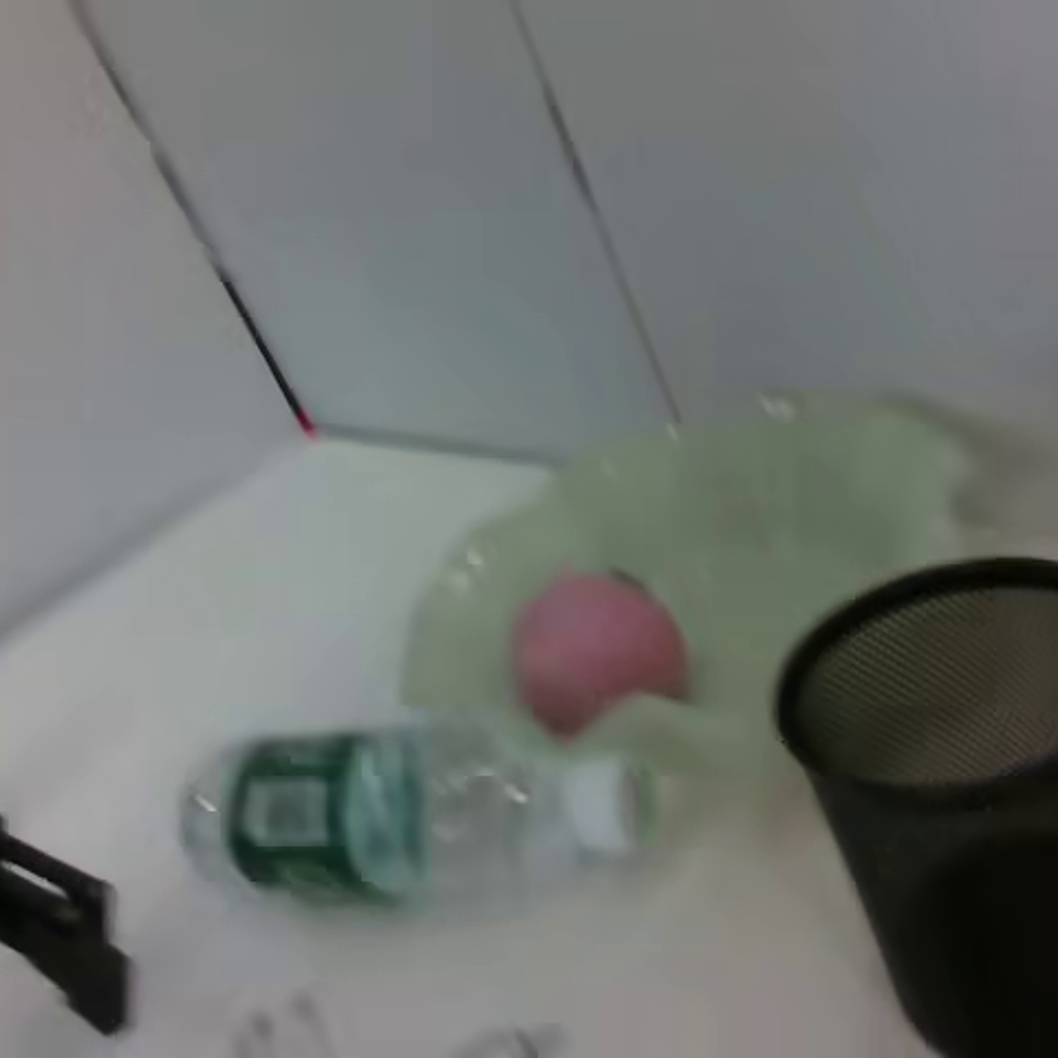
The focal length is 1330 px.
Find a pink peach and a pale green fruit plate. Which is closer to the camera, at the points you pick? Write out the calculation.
Pink peach: pixel (602, 644), depth ≈ 47.9 cm
Pale green fruit plate: pixel (763, 519), depth ≈ 57.0 cm
Comparison: 47.9 < 57.0
Closer to the camera: pink peach
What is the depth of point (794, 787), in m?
0.448
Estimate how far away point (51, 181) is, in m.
0.849
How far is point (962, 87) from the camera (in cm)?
42.7
